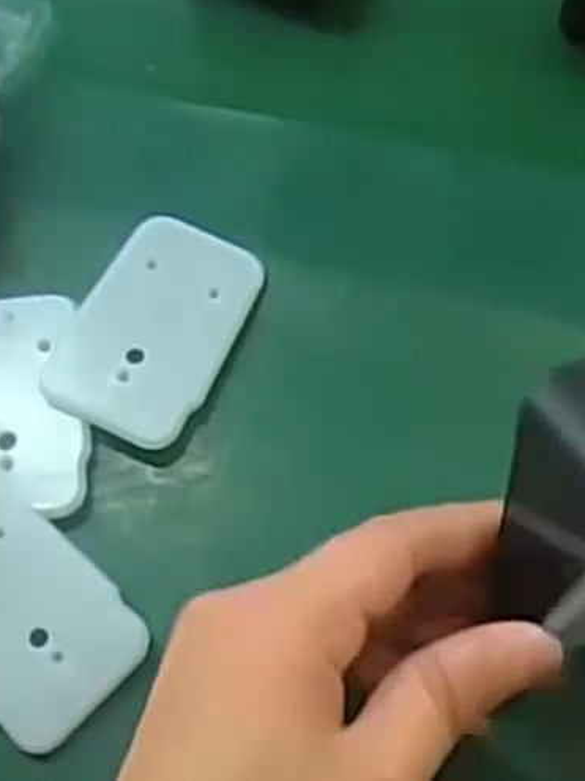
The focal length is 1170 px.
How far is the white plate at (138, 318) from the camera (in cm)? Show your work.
Opposite edges: (200, 228), (101, 429)
Actual span ≈ 6.5 cm
Span in pixels = √((200 − 101)² + (429 − 228)²) = 224 px
Depth = focal length × actual span / span in pixels = 1170 × 6.5 / 224 = 34.0 cm
